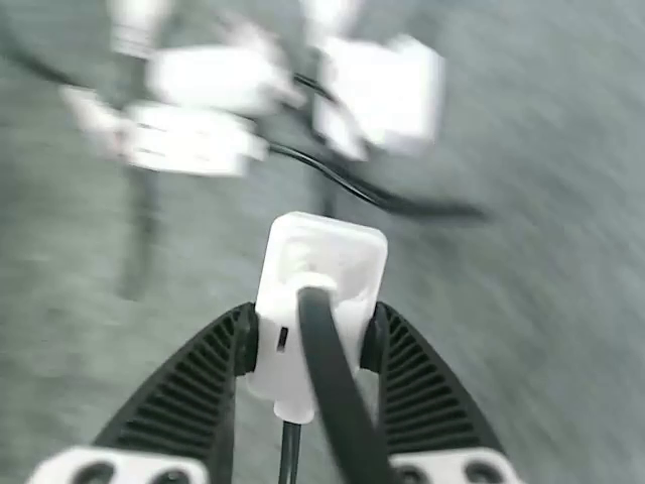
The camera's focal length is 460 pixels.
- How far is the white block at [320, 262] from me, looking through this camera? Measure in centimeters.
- Its depth is about 12.0 centimeters.
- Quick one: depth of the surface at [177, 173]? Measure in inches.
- About 9.5 inches.
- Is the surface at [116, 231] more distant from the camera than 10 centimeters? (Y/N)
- Y
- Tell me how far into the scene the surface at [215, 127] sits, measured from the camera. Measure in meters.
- It's about 0.243 meters away.
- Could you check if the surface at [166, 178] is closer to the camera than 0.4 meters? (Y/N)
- Y
